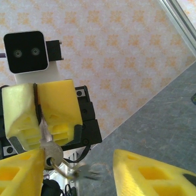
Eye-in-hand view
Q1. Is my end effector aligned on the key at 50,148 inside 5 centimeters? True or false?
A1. true

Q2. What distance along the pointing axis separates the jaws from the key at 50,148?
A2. about 2.0 centimeters

